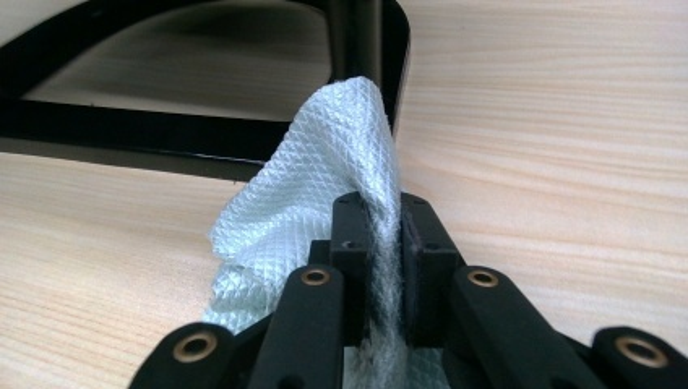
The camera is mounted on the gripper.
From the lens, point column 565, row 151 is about 0.158 m away.
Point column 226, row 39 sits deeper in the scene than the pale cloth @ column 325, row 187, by 0.141 m.
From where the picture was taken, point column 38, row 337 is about 0.120 m away.
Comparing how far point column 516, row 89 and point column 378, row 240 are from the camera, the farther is point column 516, row 89.
